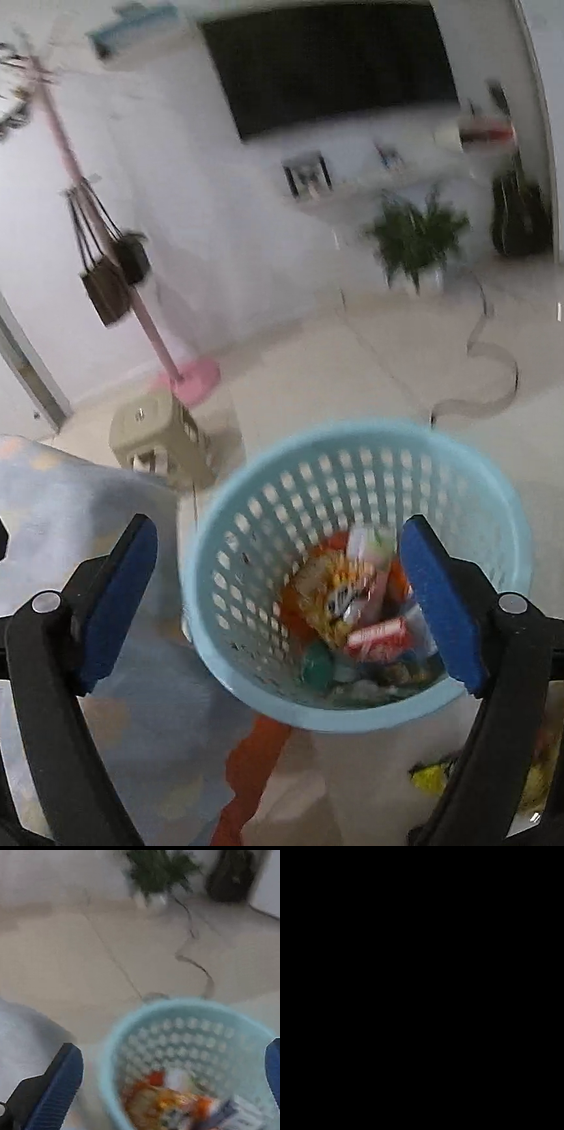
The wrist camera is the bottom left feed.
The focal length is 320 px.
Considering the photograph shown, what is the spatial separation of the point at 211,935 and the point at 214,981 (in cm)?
44.1

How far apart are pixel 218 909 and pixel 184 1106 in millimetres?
1992

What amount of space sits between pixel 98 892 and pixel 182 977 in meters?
0.801

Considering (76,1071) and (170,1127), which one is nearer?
(76,1071)

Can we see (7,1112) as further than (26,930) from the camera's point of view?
No

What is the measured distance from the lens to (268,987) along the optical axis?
1.600 metres

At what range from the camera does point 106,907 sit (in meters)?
1.881

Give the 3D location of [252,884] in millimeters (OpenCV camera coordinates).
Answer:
(868, -821, 2270)

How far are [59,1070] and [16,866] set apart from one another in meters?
1.724

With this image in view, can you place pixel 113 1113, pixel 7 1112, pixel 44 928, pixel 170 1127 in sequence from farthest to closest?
1. pixel 44 928
2. pixel 170 1127
3. pixel 113 1113
4. pixel 7 1112

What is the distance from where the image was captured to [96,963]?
1.466 meters

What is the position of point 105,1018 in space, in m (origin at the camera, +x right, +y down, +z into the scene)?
(-0.133, 0.113, 1.238)

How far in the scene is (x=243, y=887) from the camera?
2264 millimetres

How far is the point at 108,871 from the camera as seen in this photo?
1.826m

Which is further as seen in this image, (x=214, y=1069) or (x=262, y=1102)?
(x=214, y=1069)

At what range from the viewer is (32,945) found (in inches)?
58.03

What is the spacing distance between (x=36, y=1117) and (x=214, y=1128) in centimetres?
39.1

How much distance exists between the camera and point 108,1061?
32.4cm

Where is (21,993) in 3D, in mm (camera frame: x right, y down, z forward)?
(-483, 18, 1238)

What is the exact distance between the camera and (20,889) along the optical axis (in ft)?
5.386

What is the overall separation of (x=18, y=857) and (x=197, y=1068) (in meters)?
1.515

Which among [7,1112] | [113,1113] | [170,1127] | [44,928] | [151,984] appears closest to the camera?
[7,1112]

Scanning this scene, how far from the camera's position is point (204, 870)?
2.142m
